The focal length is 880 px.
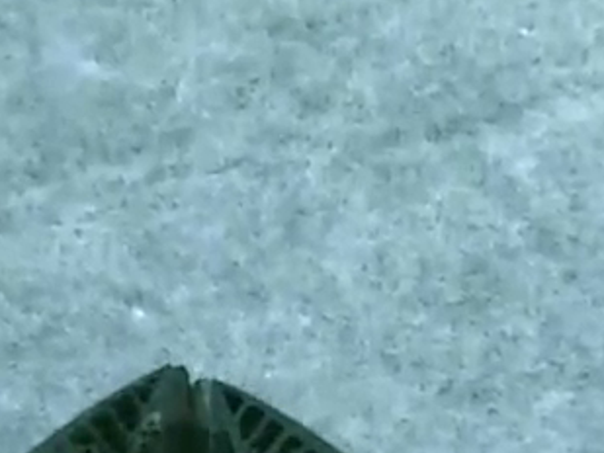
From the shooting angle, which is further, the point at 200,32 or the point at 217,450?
the point at 200,32

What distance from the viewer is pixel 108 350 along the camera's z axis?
135 mm

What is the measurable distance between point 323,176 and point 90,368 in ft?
0.154

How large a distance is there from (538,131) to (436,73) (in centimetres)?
1.8

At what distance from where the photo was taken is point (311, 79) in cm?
14.3

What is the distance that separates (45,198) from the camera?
0.141 metres

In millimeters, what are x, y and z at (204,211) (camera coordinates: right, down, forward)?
(-16, -2, 139)

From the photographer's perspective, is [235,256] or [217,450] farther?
[235,256]

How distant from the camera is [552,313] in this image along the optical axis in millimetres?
135

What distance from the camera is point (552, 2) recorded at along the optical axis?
0.144 metres

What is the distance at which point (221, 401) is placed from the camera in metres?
0.115

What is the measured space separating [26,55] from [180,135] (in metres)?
0.030

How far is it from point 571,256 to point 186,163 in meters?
0.062

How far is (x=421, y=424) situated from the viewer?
0.132 metres

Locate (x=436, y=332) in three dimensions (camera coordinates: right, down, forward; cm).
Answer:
(2.0, 1.6, 13.5)

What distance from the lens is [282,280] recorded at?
13.7cm

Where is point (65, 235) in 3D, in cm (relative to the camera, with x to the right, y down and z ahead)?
(-3.8, 0.1, 13.9)

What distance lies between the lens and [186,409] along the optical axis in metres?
0.114

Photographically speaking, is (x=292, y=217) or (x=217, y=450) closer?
(x=217, y=450)

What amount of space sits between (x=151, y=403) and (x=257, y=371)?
26mm

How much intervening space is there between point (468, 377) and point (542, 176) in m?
0.033
